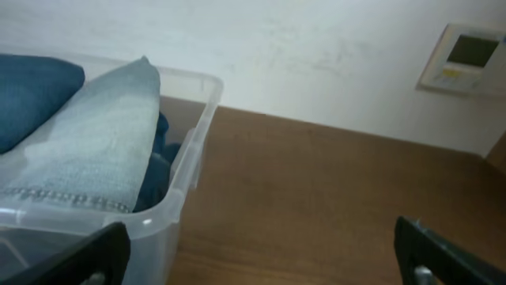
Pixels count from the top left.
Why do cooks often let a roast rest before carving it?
Resting helps the meat hold on to its juices when it is cut.

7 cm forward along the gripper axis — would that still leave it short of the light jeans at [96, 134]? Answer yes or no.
yes

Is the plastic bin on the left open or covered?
Open at the top

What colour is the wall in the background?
White

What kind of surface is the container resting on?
It is resting on a flat brown surface next to a wall.

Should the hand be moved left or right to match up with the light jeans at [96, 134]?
left

